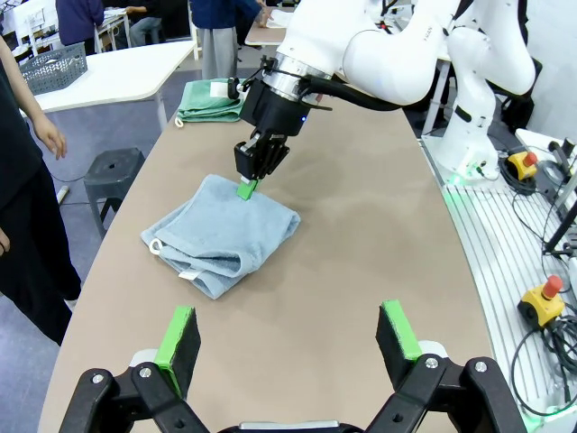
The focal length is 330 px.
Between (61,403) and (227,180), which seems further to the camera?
(227,180)

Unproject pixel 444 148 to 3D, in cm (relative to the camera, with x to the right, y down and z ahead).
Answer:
(44.9, -21.1, 84.8)

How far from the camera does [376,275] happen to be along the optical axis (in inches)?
18.02

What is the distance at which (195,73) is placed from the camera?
9.664 ft

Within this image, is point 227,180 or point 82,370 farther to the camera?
point 227,180

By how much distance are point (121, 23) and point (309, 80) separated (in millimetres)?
3650

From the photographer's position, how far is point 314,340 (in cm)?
39.0

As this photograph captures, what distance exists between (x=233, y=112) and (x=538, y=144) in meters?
1.091

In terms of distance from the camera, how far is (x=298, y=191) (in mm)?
574

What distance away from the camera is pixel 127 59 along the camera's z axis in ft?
3.785

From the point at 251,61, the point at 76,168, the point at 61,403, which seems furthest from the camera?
the point at 251,61

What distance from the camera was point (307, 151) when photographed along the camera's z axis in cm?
66.0

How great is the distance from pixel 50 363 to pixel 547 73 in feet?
12.478

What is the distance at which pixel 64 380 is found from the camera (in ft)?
1.064

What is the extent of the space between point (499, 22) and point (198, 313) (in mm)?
777

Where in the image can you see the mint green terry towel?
(209, 100)

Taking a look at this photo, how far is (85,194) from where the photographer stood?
1875 millimetres

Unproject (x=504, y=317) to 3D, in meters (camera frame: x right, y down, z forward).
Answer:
(0.445, 0.196, 0.548)

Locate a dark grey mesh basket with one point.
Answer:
(54,68)
